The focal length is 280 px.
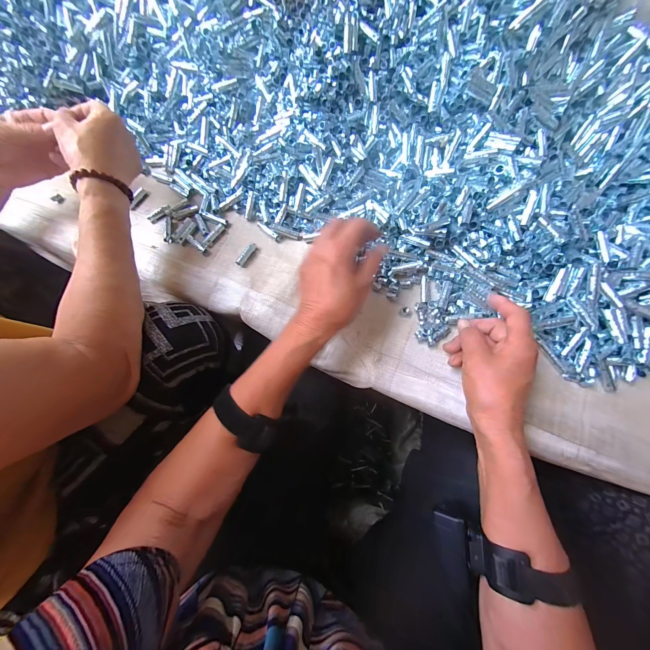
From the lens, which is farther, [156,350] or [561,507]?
[561,507]

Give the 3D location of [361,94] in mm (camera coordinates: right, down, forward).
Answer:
(53, -331, 401)

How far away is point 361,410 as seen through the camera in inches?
25.91

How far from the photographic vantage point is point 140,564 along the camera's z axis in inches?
7.76

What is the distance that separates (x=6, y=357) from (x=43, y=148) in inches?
12.82

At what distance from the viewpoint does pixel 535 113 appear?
368 mm

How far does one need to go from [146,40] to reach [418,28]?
16.15 inches

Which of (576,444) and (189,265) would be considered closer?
(576,444)

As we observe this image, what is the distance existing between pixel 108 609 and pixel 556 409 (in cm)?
42.5

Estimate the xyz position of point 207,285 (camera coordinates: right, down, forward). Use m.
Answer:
(-0.164, -0.055, 0.389)

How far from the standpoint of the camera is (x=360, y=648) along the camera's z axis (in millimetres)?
262

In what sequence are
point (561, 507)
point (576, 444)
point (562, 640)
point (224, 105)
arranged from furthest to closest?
point (224, 105), point (561, 507), point (576, 444), point (562, 640)

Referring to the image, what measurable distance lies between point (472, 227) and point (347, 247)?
0.600ft

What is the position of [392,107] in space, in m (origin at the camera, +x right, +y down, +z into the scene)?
(0.100, -0.321, 0.412)

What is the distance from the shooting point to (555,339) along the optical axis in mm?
326

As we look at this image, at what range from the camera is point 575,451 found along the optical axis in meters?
0.298

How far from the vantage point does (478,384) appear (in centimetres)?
27.2

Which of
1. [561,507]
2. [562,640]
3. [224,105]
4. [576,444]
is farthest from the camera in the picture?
[224,105]

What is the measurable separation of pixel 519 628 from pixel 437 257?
1.189 feet

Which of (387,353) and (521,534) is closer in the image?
(521,534)

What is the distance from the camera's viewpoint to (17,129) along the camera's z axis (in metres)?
0.349

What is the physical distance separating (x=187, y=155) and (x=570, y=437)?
644 millimetres

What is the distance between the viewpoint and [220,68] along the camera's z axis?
403 millimetres
